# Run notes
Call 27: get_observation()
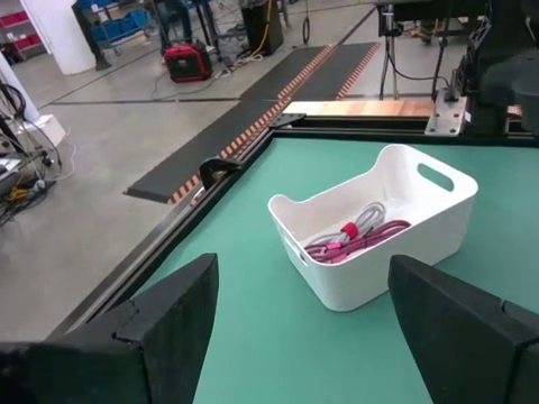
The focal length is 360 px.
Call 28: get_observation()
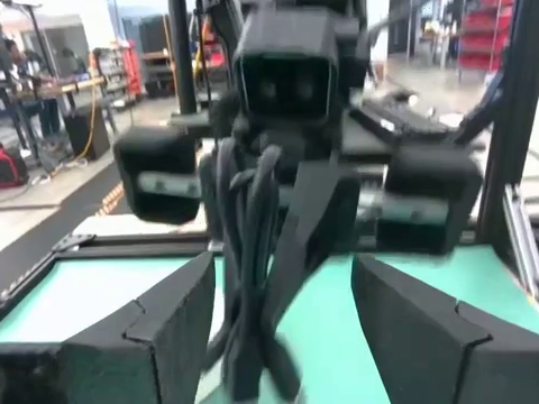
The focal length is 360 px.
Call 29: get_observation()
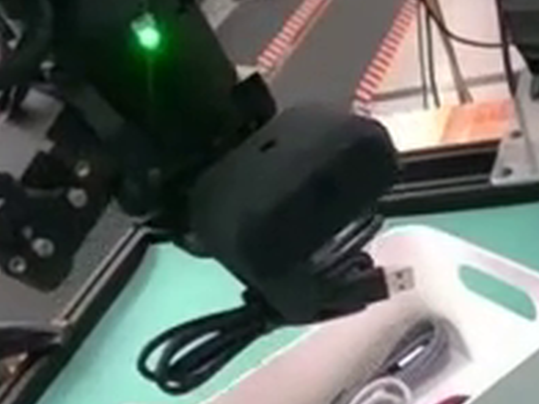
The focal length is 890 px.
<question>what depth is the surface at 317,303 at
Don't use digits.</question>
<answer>three hundred twenty-seven millimetres</answer>
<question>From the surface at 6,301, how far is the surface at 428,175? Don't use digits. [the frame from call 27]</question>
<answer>two thousand one hundred eighty-seven millimetres</answer>
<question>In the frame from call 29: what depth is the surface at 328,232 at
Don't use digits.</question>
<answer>two hundred ninety-eight millimetres</answer>
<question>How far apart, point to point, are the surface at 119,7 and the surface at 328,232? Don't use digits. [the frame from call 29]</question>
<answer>ninety-five millimetres</answer>
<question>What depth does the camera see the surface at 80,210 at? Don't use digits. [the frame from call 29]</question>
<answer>three hundred millimetres</answer>
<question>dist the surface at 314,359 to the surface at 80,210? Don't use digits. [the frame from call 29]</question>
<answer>two hundred eighteen millimetres</answer>
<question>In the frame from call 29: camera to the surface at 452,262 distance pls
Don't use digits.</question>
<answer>four hundred fifty-one millimetres</answer>
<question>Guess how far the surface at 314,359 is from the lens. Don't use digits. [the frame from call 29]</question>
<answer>four hundred eighty-four millimetres</answer>
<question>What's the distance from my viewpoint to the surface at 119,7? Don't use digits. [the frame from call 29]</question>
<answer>two hundred ninety-two millimetres</answer>
